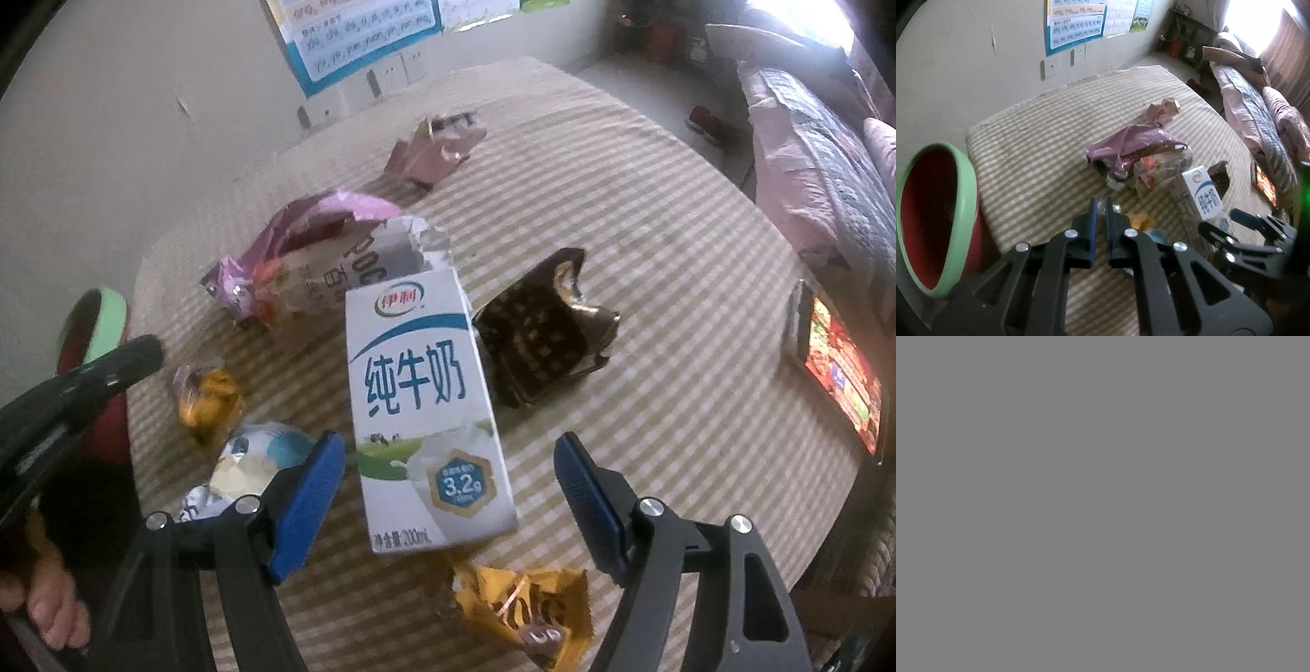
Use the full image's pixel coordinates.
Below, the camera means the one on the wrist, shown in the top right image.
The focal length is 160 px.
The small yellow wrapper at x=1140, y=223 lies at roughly 17.4 centimetres from the camera.
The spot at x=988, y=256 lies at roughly 13.5 centimetres from the camera.
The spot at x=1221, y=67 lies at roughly 83.7 centimetres from the camera.
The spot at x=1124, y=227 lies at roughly 8.9 centimetres from the camera.
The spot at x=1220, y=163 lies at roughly 19.9 centimetres from the camera.
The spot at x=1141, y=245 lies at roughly 6.9 centimetres from the camera.
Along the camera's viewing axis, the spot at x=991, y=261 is 13.3 centimetres out.
